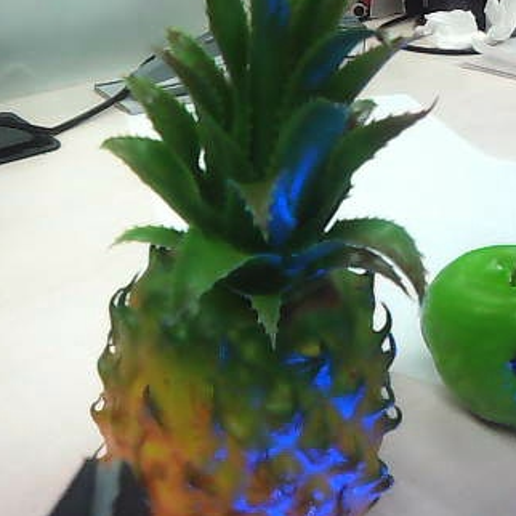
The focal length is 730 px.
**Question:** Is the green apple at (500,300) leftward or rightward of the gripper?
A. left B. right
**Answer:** B

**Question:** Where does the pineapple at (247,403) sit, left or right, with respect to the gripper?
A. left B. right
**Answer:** B

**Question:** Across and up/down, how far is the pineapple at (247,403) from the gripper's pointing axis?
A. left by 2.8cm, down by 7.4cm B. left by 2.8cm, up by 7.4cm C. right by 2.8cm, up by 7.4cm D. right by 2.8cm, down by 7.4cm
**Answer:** D

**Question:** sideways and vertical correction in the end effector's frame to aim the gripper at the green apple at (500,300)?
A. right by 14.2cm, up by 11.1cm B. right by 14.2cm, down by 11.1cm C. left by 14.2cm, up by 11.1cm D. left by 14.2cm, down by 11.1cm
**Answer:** B

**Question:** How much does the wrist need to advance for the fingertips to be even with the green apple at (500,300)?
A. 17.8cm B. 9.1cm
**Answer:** A

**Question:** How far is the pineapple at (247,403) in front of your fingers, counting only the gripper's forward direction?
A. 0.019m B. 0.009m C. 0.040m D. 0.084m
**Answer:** D

